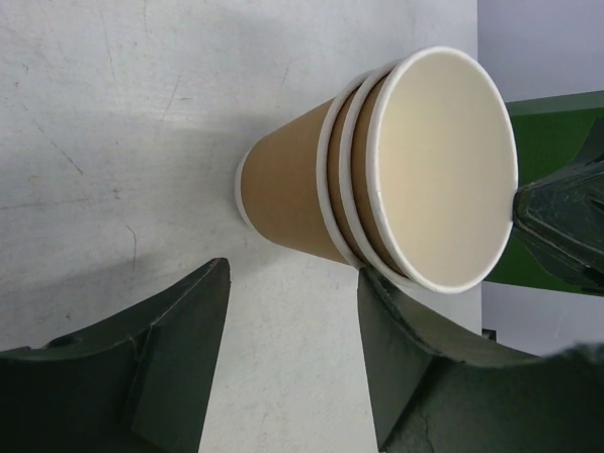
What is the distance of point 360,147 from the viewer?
0.408 feet

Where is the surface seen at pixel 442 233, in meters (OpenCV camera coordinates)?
(0.058, 0.003, 0.164)

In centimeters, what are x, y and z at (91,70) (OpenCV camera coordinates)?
(-8.6, -6.4, 16.1)

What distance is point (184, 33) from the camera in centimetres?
19.4

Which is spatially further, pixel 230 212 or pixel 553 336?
pixel 553 336

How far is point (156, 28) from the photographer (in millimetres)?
183

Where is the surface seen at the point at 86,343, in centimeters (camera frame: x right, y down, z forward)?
(-4.0, 2.1, 7.3)

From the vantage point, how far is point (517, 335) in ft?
2.196

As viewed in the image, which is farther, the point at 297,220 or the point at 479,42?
the point at 479,42

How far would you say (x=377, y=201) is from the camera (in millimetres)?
118

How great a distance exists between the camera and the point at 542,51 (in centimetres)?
55.3

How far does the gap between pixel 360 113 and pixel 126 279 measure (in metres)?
0.123

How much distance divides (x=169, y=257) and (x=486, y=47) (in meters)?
0.593

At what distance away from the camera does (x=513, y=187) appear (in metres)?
0.163

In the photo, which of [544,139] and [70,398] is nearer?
[70,398]

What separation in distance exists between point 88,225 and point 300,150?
0.092 m

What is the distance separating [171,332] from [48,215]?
9.6cm

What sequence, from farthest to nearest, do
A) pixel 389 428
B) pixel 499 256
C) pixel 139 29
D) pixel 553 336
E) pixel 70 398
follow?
pixel 553 336, pixel 139 29, pixel 499 256, pixel 389 428, pixel 70 398

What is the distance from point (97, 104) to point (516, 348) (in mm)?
730

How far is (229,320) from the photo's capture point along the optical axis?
0.737 ft

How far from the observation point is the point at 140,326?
85mm

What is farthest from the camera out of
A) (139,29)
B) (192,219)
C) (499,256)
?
(192,219)

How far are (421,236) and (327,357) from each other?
17.1 centimetres
